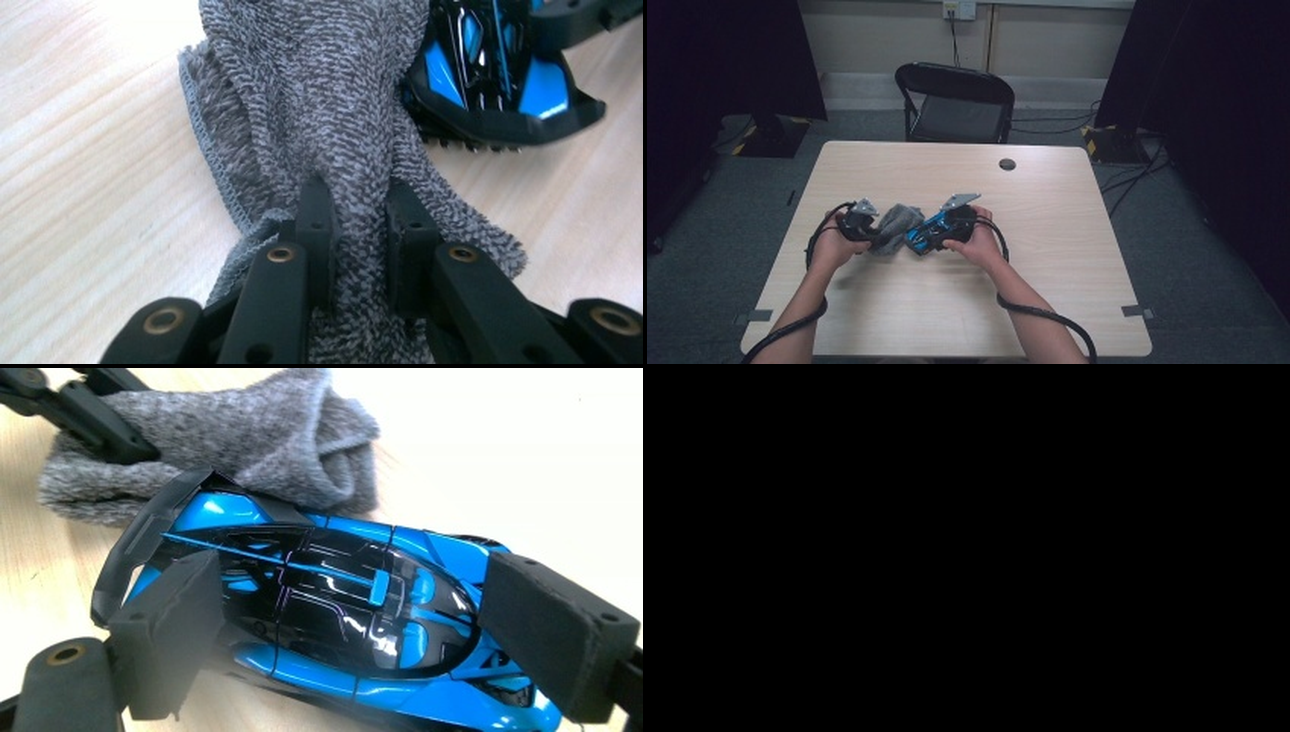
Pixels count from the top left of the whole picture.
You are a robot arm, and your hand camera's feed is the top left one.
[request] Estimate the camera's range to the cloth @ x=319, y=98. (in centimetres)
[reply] 8
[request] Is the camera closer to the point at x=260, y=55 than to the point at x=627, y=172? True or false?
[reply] True.
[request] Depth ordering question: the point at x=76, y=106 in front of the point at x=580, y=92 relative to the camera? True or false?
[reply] False.
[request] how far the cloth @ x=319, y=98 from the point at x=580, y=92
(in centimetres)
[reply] 10
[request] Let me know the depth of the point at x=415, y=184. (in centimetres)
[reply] 9
